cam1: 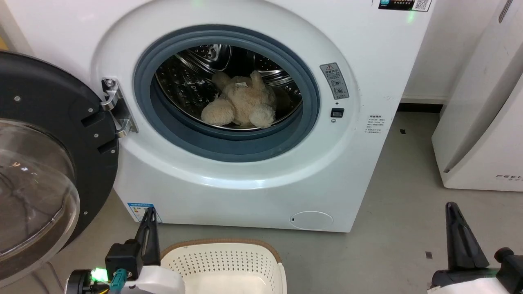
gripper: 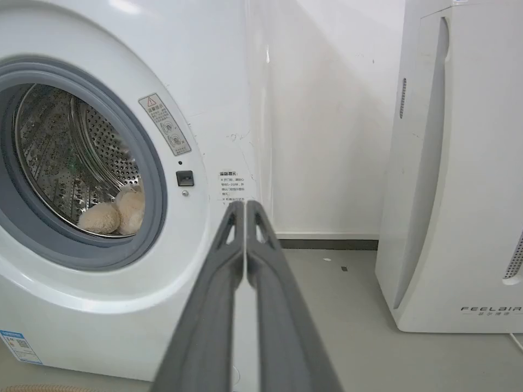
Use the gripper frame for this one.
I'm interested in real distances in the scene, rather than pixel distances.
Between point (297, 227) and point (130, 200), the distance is 22.7 in.
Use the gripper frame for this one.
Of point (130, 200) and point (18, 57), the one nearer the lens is point (18, 57).
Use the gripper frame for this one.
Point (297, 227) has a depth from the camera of 37.4 in.
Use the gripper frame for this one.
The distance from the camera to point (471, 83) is 16.5 in.
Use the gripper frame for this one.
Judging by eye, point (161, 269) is 17.0 in from the camera.
